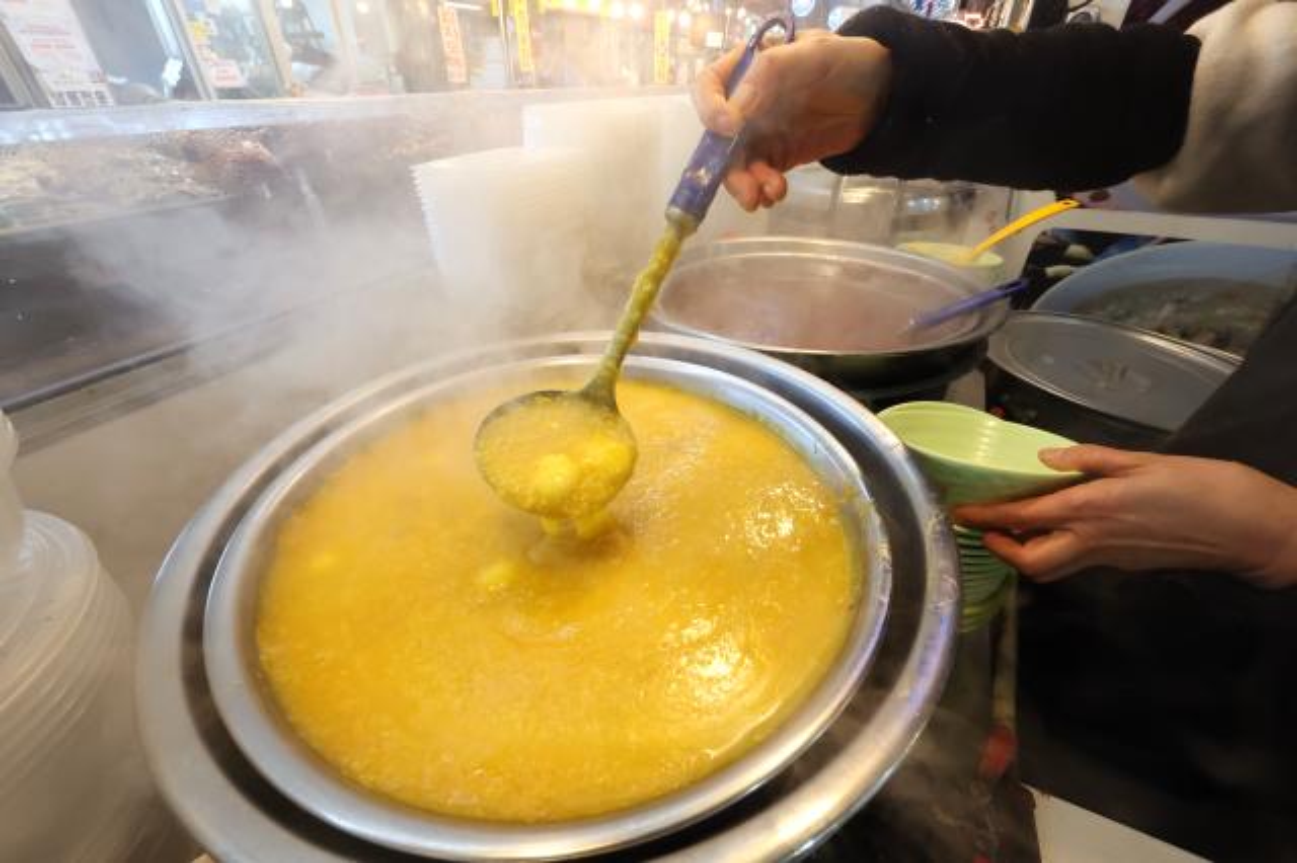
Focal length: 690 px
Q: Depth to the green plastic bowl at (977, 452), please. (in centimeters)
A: around 46.5 cm
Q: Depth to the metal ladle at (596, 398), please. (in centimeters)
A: around 44.8 cm
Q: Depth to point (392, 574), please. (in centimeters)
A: around 39.3 cm
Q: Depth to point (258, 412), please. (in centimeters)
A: around 51.9 cm
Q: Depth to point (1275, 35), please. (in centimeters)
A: around 49.1 cm
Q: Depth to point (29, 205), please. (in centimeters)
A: around 45.6 cm
